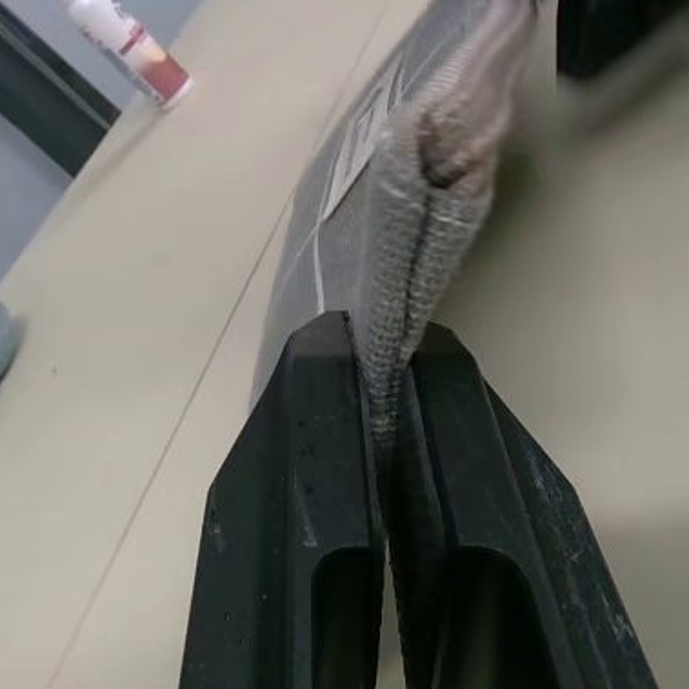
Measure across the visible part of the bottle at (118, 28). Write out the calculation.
Physical size ≈ 3.4 cm
Edge pixels: (99, 48), (130, 17)
Size in the image = √((130 - 99)² + (48 - 17)²) = 44 px
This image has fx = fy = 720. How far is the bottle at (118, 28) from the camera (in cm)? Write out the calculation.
Depth = focal length × physical size / size in the image = 720 × 3.4 / 44 = 55.6 cm
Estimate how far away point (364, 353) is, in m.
0.074
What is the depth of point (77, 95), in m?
0.939
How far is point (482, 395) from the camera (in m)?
0.069
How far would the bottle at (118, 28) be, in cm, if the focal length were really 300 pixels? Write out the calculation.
Depth = focal length × physical size / size in the image = 300 × 3.4 / 44 = 23.2 cm
